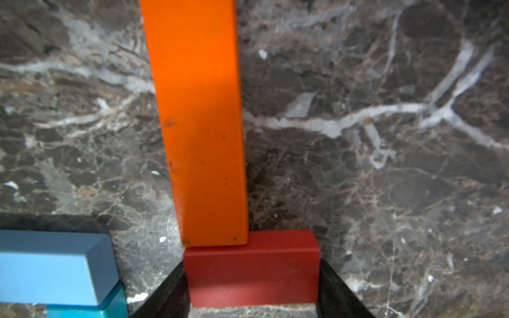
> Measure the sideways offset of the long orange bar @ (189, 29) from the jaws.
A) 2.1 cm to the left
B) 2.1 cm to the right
A
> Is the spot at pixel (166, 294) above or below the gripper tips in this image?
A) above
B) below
B
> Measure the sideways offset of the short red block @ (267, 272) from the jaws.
0.6 cm to the right
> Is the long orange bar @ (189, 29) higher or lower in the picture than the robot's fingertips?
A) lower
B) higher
B
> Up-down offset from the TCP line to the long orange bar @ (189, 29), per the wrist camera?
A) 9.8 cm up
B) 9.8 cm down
A
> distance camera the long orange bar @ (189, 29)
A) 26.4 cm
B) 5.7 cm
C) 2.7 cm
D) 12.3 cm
B
